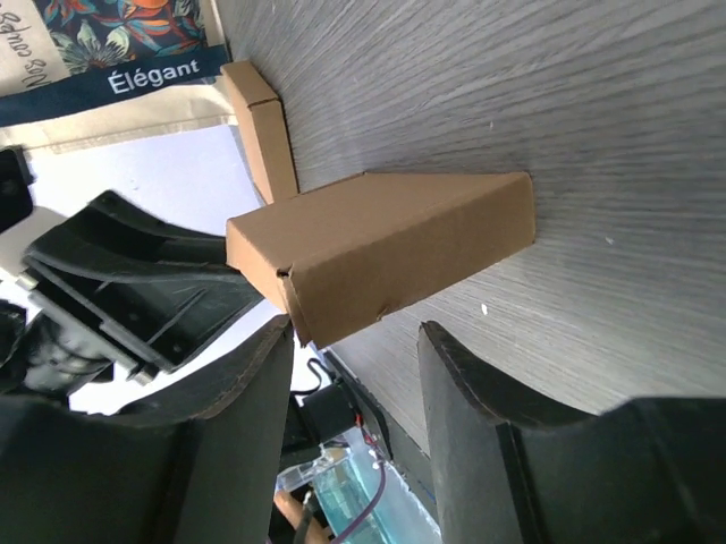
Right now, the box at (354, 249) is 34mm from the gripper tips.
